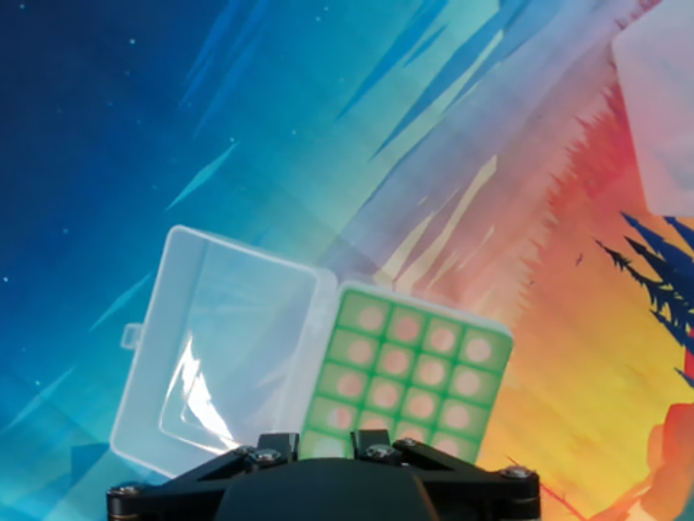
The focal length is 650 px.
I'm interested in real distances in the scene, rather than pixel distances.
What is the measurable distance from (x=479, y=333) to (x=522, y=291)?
0.476 feet

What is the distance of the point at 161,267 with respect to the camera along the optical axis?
431 millimetres

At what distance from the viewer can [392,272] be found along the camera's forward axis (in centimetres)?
44.1

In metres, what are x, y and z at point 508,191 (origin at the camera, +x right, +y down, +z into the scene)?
(0.107, -0.046, 0.440)

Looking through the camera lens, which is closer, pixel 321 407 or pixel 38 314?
pixel 321 407

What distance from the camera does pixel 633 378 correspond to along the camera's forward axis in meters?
0.451

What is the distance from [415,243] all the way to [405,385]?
0.149 meters

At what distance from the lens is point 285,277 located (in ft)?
1.443

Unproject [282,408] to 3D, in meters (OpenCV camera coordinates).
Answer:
(-0.044, 0.101, 0.444)

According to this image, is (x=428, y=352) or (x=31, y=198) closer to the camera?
(x=428, y=352)

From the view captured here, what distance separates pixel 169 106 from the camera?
431 mm

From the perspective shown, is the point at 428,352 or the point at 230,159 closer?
the point at 428,352

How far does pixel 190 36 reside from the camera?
42.8cm

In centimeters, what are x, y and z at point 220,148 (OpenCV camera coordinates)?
(-8.4, -7.4, 43.3)

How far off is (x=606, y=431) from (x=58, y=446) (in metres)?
0.376

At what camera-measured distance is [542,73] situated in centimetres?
43.4

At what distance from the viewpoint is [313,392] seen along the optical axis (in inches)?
12.21

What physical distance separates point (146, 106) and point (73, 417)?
21.6cm

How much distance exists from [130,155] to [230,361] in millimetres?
153

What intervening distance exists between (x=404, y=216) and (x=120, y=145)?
0.194 m

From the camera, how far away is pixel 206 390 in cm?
44.3
